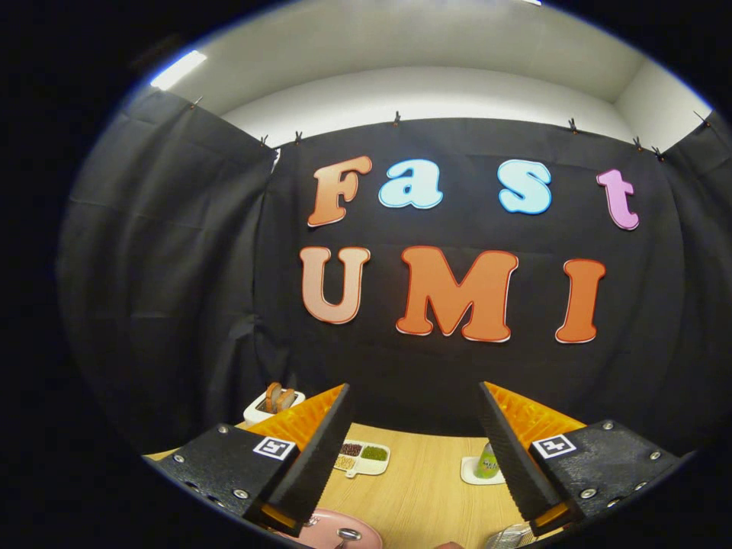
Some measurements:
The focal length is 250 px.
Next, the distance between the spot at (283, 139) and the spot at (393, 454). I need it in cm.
Approximately 169.1 centimeters.
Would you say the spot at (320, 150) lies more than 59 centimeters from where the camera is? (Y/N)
Y.
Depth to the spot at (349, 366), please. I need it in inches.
Approximately 33.2 inches.
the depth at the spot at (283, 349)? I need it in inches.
Approximately 38.7 inches.
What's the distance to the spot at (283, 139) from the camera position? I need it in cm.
Approximately 118.6 centimeters.
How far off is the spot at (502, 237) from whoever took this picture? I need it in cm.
Approximately 67.4 centimeters.
